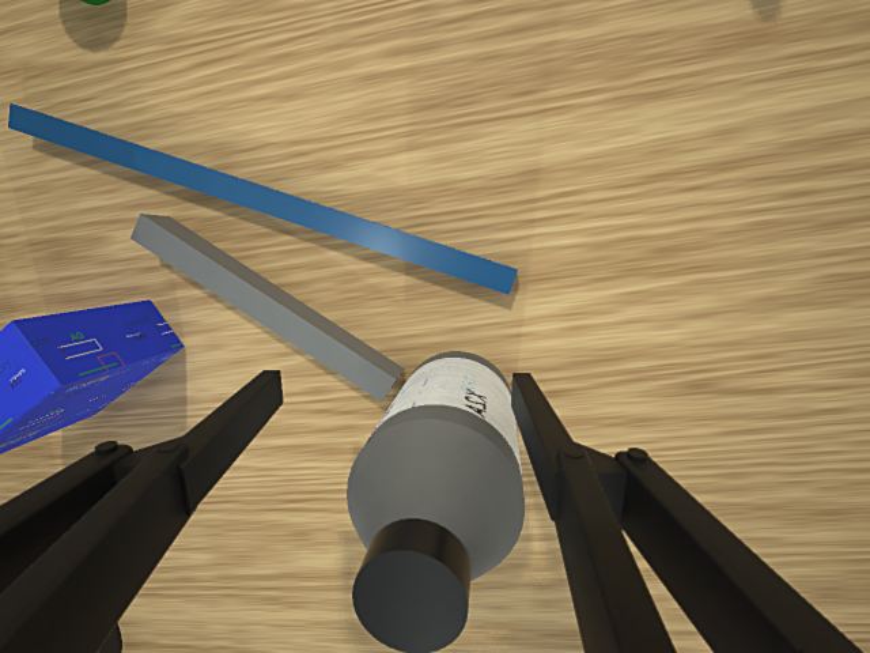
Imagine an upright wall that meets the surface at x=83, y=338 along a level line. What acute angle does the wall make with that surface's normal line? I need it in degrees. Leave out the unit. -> 90
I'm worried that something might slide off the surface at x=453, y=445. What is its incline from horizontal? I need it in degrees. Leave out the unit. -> 56
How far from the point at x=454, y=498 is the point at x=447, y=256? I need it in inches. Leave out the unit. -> 5.0
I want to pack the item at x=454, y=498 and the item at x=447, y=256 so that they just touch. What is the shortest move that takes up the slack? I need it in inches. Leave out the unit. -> 1.5
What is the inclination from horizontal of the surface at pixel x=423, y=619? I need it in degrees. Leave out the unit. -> 0
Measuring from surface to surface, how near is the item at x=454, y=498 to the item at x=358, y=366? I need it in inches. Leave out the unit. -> 0.2
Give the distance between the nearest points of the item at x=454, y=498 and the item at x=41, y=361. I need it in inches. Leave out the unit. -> 5.5
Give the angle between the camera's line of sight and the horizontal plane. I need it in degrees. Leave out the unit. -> 77
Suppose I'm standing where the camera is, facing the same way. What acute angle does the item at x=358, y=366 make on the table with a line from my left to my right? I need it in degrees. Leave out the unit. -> 32
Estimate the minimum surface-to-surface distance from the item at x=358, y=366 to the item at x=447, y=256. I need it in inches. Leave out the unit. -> 0.8
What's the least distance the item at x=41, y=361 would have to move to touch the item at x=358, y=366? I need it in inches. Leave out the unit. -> 1.4
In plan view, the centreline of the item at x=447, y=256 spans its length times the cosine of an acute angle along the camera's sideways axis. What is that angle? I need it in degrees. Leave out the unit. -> 18
